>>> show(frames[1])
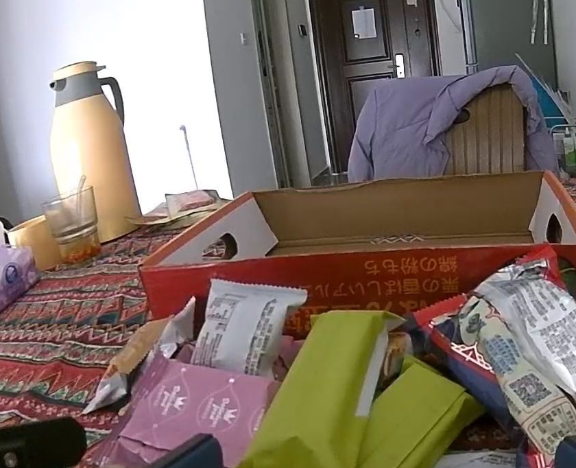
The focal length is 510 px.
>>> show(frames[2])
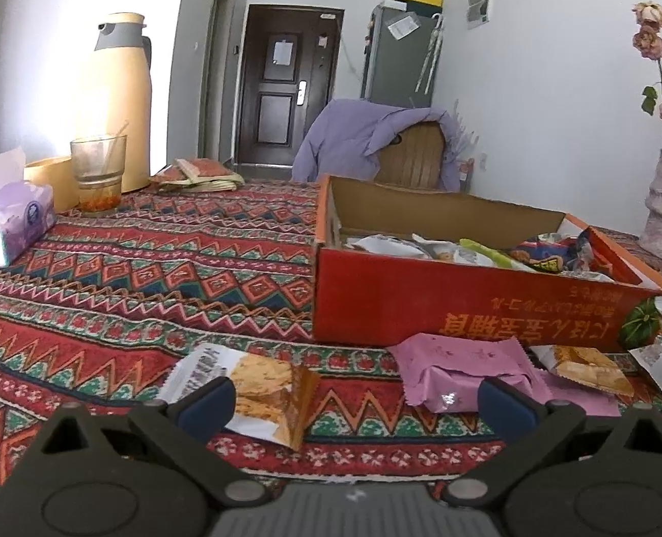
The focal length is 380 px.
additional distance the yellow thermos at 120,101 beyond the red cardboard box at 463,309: 0.25 m.
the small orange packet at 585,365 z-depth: 0.20 m.
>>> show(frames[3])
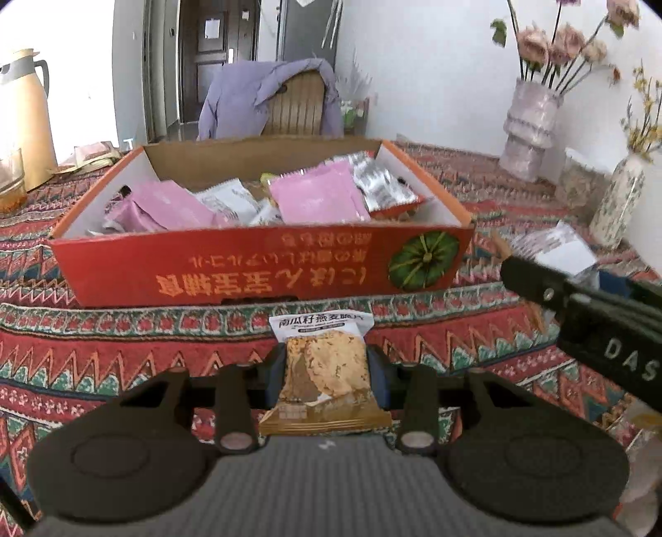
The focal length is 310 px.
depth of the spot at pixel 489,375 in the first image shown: 0.22 m.
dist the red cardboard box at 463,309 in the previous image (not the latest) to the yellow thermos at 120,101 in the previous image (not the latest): 0.58 m.
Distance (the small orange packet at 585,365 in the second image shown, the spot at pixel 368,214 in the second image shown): 0.30 m.
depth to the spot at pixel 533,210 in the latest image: 0.45 m.
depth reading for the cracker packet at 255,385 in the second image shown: 0.19 m.
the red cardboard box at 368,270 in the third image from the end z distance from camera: 0.32 m.
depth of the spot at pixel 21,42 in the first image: 3.15 m.
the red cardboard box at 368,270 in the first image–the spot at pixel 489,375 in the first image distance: 0.12 m.
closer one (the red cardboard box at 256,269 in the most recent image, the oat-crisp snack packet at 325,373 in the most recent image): The oat-crisp snack packet.
